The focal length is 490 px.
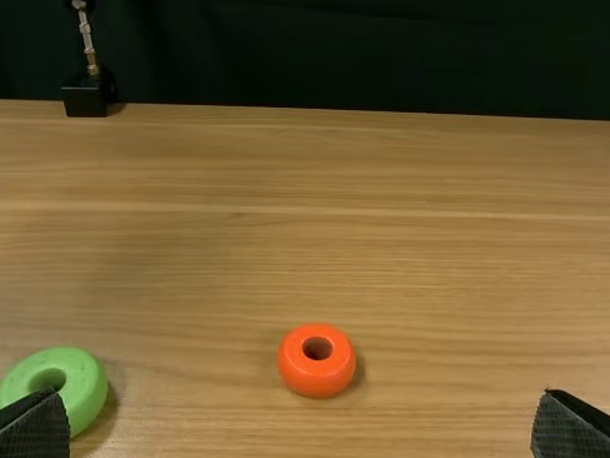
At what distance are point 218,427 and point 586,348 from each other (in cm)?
23.2

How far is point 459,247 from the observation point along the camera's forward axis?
1.272 feet

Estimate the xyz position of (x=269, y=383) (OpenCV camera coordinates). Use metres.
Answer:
(-0.020, 0.087, 0.272)

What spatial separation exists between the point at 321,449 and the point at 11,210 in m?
0.324

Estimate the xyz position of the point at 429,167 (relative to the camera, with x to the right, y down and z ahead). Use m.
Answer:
(0.126, -0.063, 0.497)

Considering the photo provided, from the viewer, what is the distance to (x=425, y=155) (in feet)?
1.702

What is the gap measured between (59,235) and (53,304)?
0.261ft

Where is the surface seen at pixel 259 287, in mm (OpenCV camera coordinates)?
(-32, 41, 338)

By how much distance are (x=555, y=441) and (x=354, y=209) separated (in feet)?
1.127

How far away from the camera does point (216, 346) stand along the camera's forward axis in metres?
0.293

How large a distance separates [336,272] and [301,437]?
135 millimetres

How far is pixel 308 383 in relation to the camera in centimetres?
25.5

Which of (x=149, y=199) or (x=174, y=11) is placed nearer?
(x=149, y=199)

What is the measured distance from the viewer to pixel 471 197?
0.453 metres

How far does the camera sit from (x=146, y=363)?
10.96 inches

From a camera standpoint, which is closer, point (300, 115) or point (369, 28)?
point (300, 115)

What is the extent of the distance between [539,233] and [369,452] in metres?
0.259

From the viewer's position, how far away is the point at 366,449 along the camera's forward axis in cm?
24.2

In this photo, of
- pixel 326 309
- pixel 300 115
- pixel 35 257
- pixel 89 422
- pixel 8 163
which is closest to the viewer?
pixel 89 422

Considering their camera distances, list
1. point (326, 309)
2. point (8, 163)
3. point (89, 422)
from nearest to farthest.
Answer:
point (89, 422)
point (326, 309)
point (8, 163)

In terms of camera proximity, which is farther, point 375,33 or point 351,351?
point 375,33

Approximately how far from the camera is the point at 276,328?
307 millimetres

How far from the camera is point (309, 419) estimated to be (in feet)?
0.834
